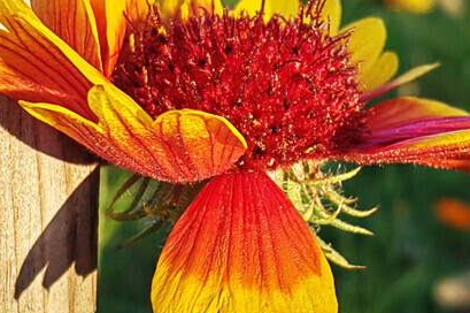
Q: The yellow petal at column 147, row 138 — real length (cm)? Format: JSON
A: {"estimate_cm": 2.4}
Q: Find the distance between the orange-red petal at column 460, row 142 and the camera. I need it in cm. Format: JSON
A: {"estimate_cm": 17.5}
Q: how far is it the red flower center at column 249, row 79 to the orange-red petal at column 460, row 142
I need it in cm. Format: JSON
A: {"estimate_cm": 2.6}
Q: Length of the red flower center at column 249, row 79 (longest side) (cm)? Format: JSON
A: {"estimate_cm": 2.9}
